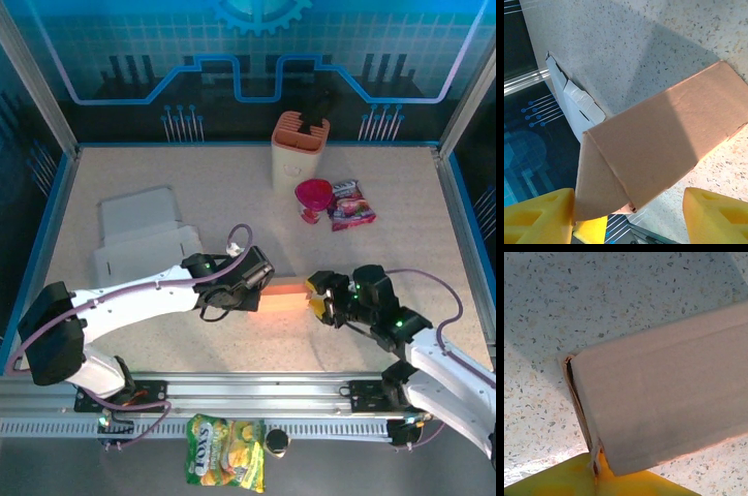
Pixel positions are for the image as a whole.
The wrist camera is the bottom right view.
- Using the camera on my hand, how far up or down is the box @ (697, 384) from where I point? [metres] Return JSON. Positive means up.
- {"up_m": 0.031}
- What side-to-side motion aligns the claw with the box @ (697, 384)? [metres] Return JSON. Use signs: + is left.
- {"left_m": -0.031}
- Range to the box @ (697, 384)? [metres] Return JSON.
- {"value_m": 0.083}
